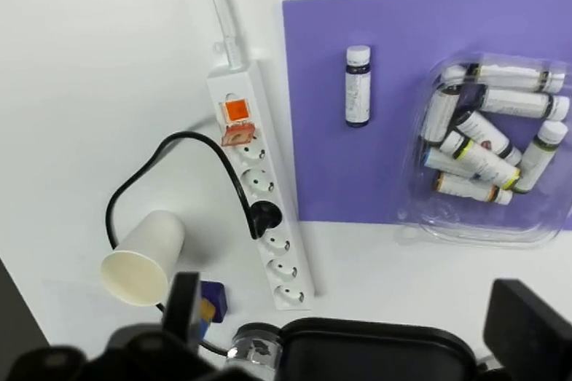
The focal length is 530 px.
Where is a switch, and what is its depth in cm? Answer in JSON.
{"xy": [236, 108], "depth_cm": 56.1}
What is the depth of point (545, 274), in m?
0.641
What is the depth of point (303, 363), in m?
0.745
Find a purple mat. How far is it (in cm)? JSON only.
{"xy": [339, 179], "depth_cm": 62.6}
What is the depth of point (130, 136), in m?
0.655
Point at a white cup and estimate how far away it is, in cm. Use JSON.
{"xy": [159, 242], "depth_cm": 66.2}
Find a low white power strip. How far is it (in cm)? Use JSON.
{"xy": [280, 188], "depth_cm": 61.6}
